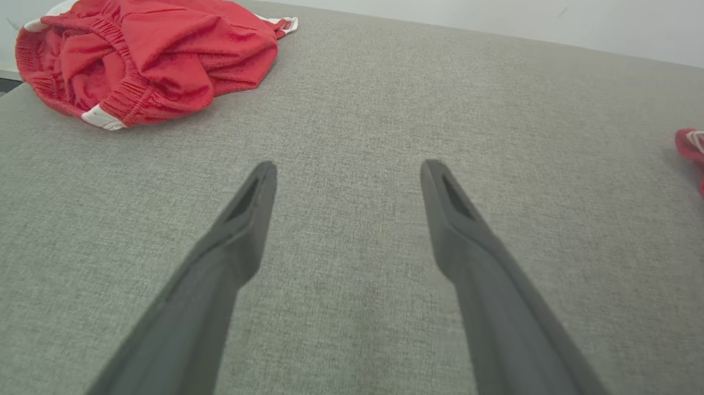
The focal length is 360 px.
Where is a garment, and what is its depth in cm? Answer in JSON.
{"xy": [136, 50], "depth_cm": 22.8}
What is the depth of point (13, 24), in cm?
68.7
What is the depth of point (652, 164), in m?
0.240
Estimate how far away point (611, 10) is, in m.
0.553
